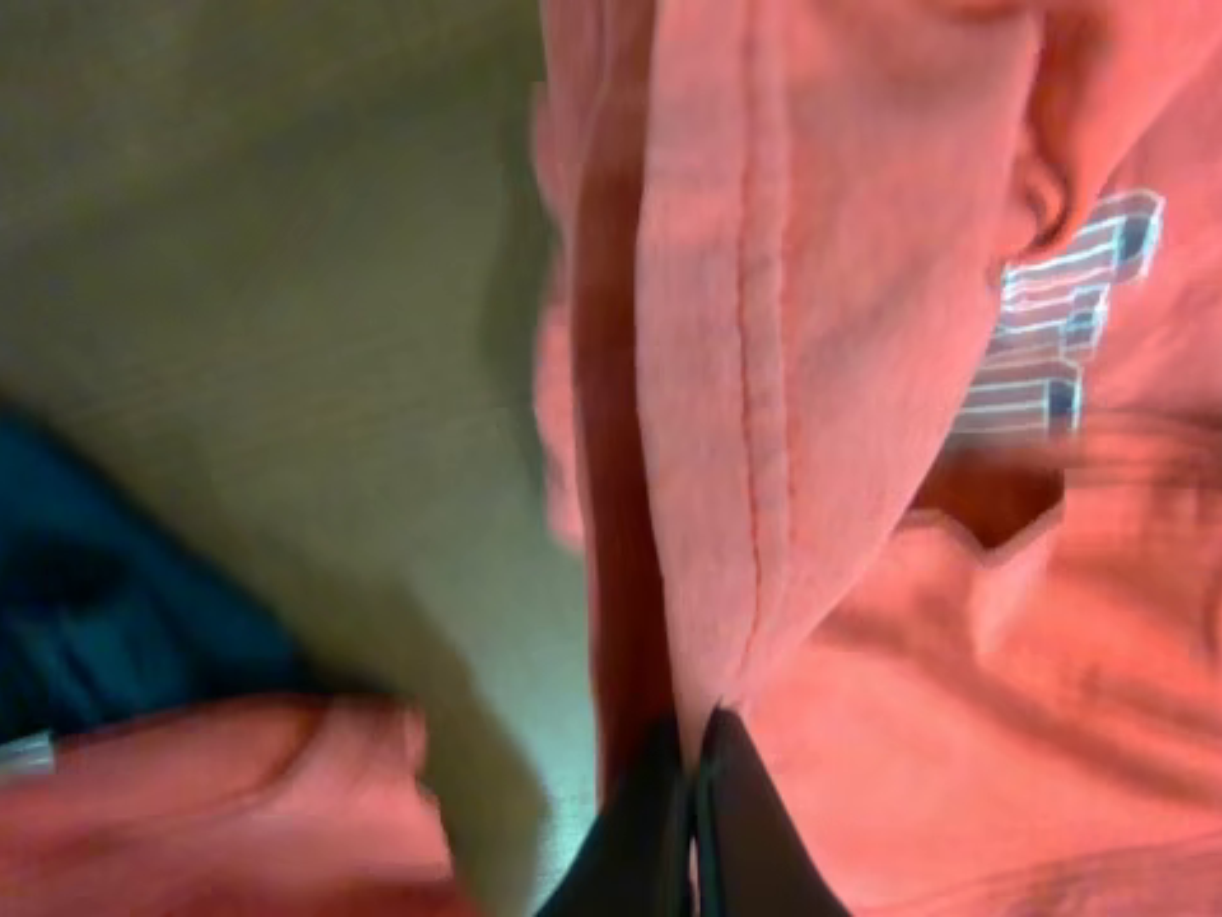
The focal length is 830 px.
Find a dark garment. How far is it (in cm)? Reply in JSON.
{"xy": [70, 627], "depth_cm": 23.9}
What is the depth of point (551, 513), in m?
0.251
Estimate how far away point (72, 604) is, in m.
0.246
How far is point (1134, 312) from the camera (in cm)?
20.6
